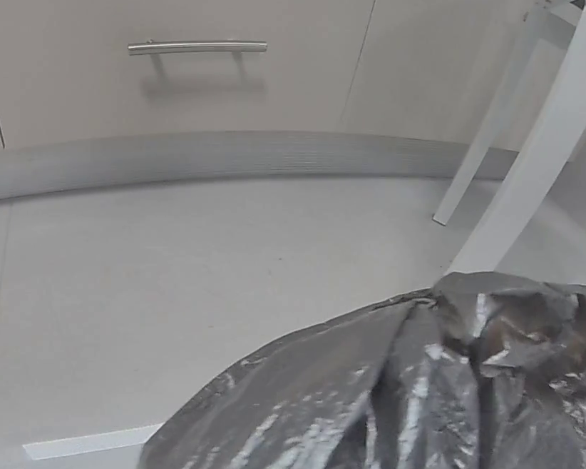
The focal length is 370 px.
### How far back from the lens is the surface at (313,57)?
~0.470m.

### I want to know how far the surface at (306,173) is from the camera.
~0.673m.

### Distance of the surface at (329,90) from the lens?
~0.513m.

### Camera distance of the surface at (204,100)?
~0.442m.

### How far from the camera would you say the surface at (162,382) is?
~0.306m.

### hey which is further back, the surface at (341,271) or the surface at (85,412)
The surface at (341,271).

